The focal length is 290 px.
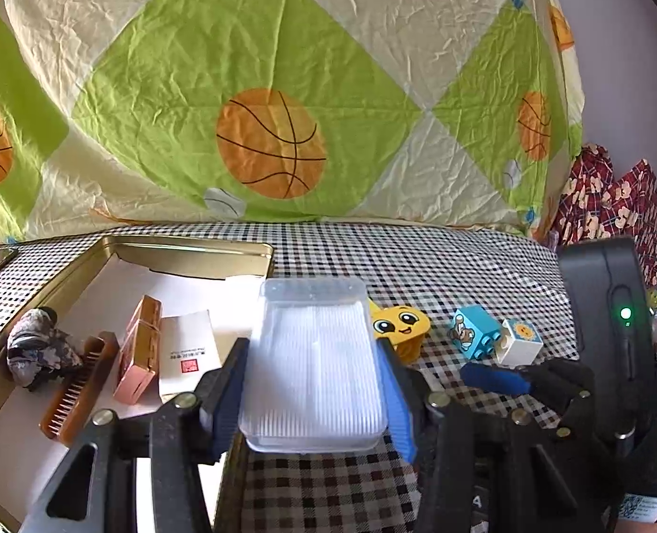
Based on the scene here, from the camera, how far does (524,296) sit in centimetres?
34.4

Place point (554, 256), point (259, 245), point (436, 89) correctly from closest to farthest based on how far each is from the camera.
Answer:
point (259, 245) → point (436, 89) → point (554, 256)

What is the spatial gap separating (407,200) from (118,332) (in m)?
0.45

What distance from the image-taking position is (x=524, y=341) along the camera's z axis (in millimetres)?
211

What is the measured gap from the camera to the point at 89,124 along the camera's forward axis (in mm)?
269

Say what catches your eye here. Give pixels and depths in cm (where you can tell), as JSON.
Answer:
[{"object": "white card", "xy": [188, 350], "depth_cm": 16.5}, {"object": "clear plastic box", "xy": [315, 364]}, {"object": "comb", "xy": [79, 387], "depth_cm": 12.4}, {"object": "pink case", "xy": [138, 350], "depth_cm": 13.9}, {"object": "gold tin", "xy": [188, 250], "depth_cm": 26.9}, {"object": "basketball-print sheet", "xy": [272, 89], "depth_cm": 32.7}]

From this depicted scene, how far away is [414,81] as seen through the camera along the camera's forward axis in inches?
14.54

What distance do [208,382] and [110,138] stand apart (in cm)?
40.4

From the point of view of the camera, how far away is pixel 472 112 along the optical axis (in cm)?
41.8

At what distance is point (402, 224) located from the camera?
1.650 feet

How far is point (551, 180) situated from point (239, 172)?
2.447ft

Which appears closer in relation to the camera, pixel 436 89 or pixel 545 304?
pixel 545 304

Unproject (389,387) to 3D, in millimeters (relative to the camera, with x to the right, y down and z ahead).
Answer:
(21, 42, 92)

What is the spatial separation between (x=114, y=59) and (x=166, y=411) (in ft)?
1.41

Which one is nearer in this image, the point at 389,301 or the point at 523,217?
the point at 389,301

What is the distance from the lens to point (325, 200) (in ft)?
1.42

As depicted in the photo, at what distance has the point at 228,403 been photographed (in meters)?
0.08

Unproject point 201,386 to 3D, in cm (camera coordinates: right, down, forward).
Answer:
(-4.0, 3.9, 8.1)
